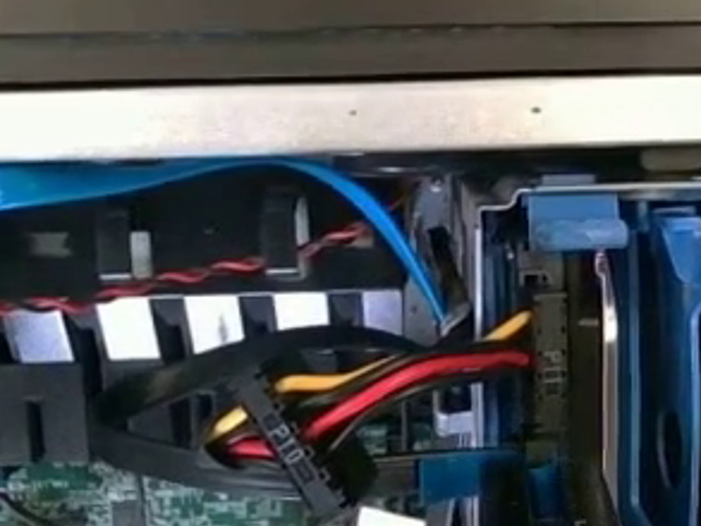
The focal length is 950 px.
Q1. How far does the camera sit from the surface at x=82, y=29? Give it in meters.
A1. 0.147

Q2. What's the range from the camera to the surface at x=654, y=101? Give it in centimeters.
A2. 14.4

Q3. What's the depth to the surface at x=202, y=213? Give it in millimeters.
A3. 217

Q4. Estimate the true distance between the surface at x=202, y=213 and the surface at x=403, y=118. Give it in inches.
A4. 3.2

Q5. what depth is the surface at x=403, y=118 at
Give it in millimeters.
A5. 147

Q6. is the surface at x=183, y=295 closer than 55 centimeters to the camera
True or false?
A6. true

